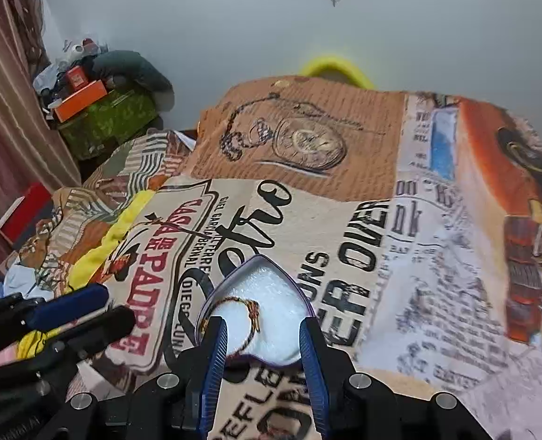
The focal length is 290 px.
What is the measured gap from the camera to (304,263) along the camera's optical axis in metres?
0.279

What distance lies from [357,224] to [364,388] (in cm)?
25.6

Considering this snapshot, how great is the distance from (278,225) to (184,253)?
4.57 inches

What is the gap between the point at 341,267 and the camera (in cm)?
27.4

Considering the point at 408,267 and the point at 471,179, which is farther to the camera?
the point at 471,179

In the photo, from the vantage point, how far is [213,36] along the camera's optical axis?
121.1cm

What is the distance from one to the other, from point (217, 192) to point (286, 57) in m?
1.054

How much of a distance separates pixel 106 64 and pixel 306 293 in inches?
59.76

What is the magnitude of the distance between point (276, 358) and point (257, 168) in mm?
310

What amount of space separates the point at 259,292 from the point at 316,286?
0.055m

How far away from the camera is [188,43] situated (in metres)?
1.265

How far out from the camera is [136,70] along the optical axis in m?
1.277

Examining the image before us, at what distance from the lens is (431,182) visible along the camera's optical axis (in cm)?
38.0

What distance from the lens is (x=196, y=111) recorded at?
1.588 m

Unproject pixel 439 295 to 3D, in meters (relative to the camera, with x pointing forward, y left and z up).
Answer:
(0.229, -0.157, -0.065)

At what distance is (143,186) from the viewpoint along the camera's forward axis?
2.851ft

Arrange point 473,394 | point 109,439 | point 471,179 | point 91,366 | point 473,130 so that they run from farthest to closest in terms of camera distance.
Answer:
point 473,130
point 471,179
point 91,366
point 473,394
point 109,439

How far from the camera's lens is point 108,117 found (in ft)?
4.237

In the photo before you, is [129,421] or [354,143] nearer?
[129,421]

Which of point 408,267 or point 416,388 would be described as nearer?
point 416,388

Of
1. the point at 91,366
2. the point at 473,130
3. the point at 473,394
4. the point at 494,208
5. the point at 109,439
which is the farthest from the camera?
the point at 473,130

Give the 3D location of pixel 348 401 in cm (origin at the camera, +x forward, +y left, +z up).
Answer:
(6.8, -2.3, -5.0)

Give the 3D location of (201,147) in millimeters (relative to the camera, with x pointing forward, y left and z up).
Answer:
(506, 124, 134)
